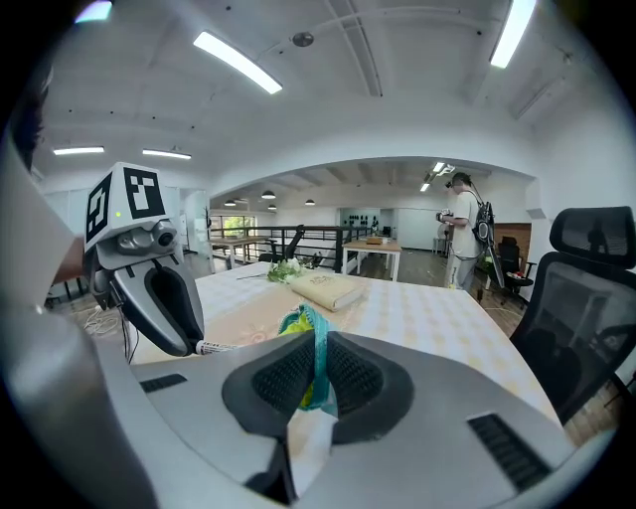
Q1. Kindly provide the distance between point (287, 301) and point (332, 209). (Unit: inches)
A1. 191 inches

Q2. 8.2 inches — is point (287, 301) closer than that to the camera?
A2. No

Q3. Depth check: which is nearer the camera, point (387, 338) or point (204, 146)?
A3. Point (387, 338)

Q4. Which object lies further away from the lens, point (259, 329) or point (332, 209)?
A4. Point (332, 209)

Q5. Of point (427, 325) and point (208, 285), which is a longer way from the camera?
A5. Point (208, 285)

